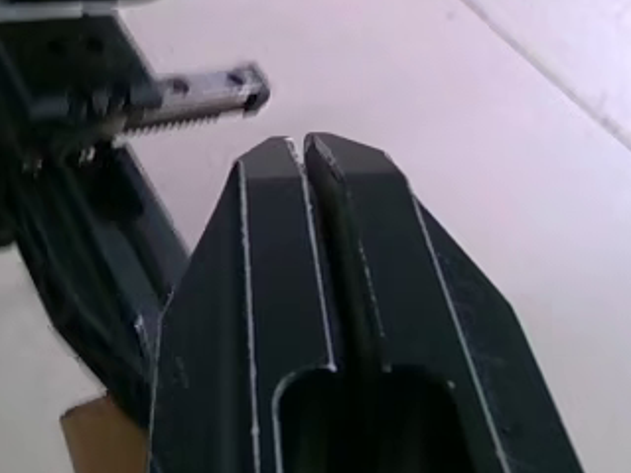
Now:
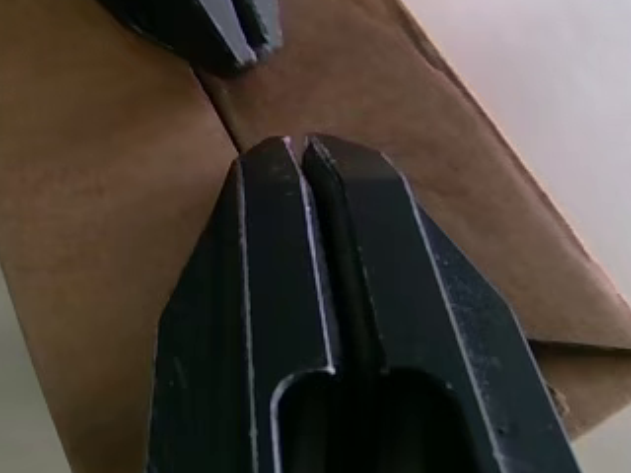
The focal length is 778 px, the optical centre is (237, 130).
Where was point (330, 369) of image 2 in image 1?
on the gripper
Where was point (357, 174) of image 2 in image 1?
on the gripper
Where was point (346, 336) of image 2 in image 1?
on the gripper
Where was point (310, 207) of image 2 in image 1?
on the gripper
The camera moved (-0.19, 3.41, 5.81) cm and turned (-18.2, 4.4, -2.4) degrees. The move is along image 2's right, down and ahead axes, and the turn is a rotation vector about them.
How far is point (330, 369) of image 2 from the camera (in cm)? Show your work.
Same point in image 1: it moves with the camera, so can't triangulate
Depth by eye: about 6.1 cm
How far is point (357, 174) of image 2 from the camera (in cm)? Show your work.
Same point in image 1: it moves with the camera, so can't triangulate
Depth by eye: about 9.4 cm
